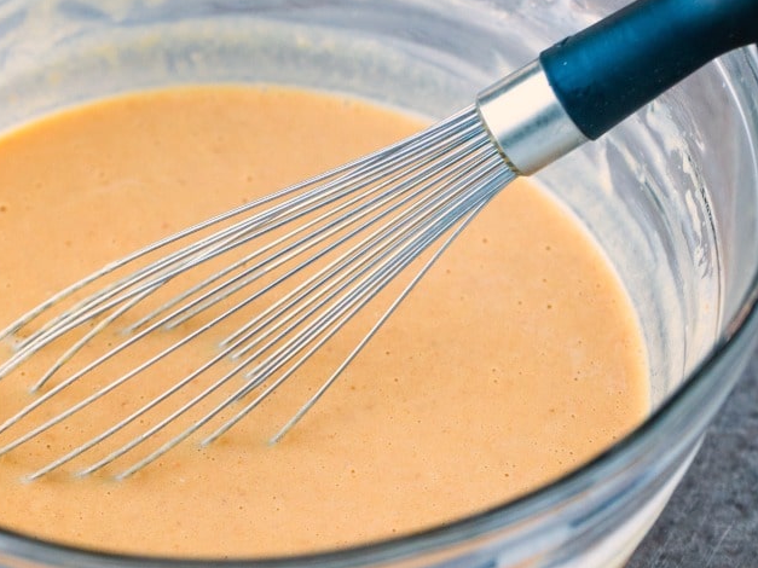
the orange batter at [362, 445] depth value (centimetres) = 55.3
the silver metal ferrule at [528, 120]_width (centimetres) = 2.0
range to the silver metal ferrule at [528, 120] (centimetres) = 49.8
